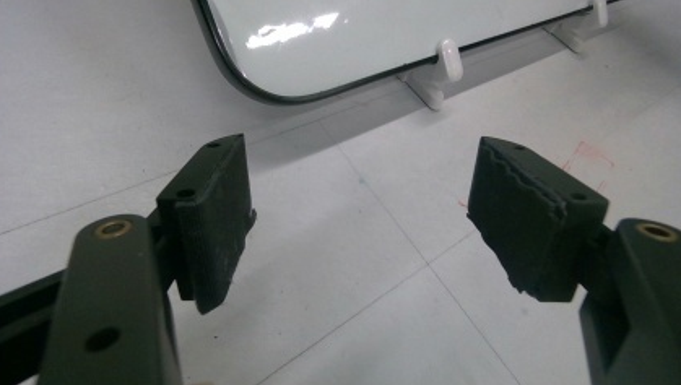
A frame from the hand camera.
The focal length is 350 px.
more remote of the spot at column 603, row 91 and the spot at column 200, row 278:
the spot at column 603, row 91
nearest to cam (the spot at column 633, row 80|the spot at column 10, row 143):
the spot at column 10, row 143
estimated 3D distance, the spot at column 603, row 91 to the spot at column 10, row 143:
36.5 centimeters
the spot at column 200, row 278–the spot at column 555, row 367 distance:
14.7 centimeters
